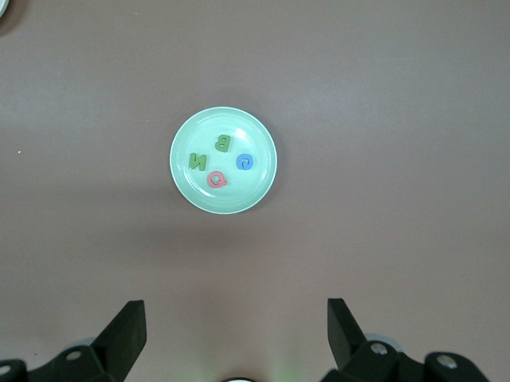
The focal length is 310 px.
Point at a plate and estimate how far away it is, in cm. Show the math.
Location: (224, 159)
Opposite edges: (170, 160), (276, 160)
Size in the image = 276 - 170 = 106 px
Actual size ≈ 19.8 cm
Depth = focal length · actual size / size in the image = 310 · 19.8 / 106 = 57.9 cm
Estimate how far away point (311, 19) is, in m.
0.55
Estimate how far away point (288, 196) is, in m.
0.60
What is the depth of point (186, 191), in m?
0.59
